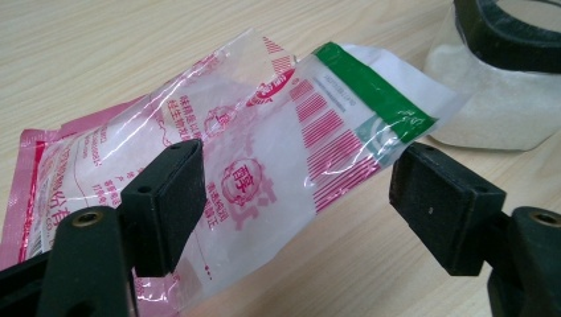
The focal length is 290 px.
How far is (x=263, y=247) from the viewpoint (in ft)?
0.350

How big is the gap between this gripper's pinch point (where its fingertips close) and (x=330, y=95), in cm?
3.5

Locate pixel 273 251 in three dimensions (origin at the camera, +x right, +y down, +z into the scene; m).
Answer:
(-0.003, 0.034, 0.104)

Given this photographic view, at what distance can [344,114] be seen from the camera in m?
0.110

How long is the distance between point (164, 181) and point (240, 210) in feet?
0.155

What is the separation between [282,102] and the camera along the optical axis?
130 millimetres

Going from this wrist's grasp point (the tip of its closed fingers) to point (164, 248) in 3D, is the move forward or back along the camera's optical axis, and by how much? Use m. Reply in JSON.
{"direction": "back", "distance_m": 0.041}

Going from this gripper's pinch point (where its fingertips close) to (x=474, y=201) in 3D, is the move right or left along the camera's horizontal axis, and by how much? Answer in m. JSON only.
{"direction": "right", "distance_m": 0.037}

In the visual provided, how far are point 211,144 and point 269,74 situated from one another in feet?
0.155

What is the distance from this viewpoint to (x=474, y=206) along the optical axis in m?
0.069

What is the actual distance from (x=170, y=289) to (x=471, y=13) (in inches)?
7.44

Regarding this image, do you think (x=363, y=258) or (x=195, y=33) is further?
(x=195, y=33)

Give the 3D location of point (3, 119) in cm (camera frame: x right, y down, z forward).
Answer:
(-21.7, -3.1, 22.3)

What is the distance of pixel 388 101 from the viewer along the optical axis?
0.105 meters

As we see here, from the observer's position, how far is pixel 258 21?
11.02 inches

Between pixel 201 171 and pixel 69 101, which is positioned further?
pixel 69 101

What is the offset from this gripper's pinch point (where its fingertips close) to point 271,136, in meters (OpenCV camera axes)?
(-0.013, -0.017, 0.008)

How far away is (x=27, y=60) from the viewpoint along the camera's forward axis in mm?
263

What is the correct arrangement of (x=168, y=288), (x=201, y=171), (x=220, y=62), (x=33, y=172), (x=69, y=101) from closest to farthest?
(x=201, y=171), (x=168, y=288), (x=220, y=62), (x=33, y=172), (x=69, y=101)

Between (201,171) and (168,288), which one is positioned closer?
(201,171)

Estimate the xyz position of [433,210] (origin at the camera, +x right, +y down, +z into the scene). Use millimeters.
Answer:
(43, 15, 81)

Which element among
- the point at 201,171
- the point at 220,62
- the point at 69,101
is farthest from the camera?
the point at 69,101

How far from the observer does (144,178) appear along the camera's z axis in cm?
7.6

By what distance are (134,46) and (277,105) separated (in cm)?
20.8

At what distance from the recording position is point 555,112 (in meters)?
0.153

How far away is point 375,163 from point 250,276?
3.82 inches

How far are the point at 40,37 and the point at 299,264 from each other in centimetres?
33.0
